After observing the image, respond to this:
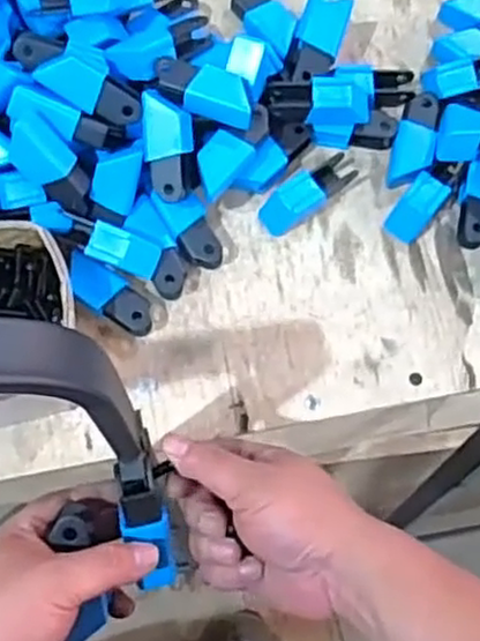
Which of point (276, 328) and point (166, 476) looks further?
point (276, 328)

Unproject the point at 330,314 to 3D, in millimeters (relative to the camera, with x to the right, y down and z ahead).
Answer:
(74, -5, 660)

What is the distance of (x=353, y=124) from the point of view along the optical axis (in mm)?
675

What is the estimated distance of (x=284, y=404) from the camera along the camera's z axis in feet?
2.096

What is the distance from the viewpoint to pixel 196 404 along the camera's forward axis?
2.082 feet

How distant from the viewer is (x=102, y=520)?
513mm

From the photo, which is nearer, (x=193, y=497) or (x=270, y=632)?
(x=193, y=497)

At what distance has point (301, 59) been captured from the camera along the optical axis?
671 millimetres

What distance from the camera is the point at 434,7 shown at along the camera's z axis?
74.8cm

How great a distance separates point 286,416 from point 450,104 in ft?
0.984

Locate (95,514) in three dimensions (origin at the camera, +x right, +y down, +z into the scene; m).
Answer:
(-0.092, 0.122, 0.512)

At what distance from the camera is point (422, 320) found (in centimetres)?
66.3

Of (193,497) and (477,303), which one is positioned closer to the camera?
(193,497)

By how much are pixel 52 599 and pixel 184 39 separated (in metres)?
0.447

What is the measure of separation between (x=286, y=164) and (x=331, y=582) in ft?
1.135

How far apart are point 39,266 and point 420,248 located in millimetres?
317

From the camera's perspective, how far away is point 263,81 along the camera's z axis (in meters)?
0.673

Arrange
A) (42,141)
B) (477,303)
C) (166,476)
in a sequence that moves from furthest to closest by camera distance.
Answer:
(477,303) > (42,141) > (166,476)

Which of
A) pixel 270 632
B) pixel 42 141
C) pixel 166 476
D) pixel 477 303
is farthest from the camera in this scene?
pixel 270 632

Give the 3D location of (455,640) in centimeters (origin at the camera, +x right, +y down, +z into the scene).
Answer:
(10.5, 15.6, 41.0)

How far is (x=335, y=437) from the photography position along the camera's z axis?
3.907ft

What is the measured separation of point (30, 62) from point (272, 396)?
32.7 centimetres

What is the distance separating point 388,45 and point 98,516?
0.497 metres
